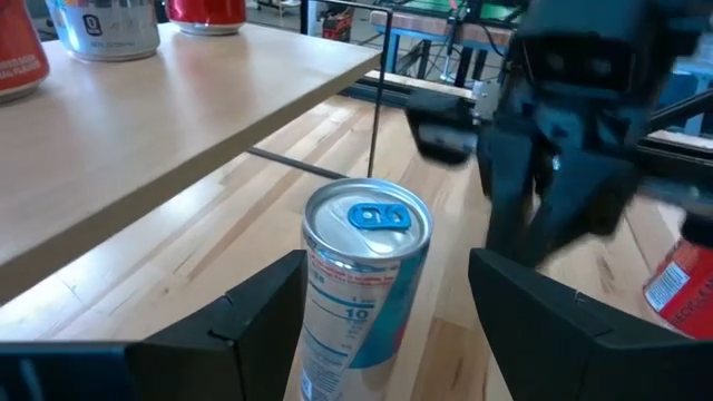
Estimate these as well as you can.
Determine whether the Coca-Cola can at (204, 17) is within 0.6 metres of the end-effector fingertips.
Yes.

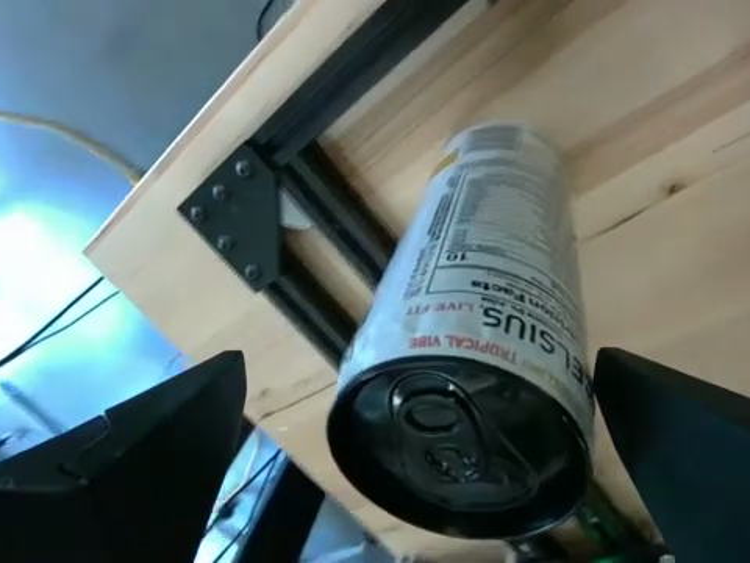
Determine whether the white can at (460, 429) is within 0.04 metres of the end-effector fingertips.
Yes.

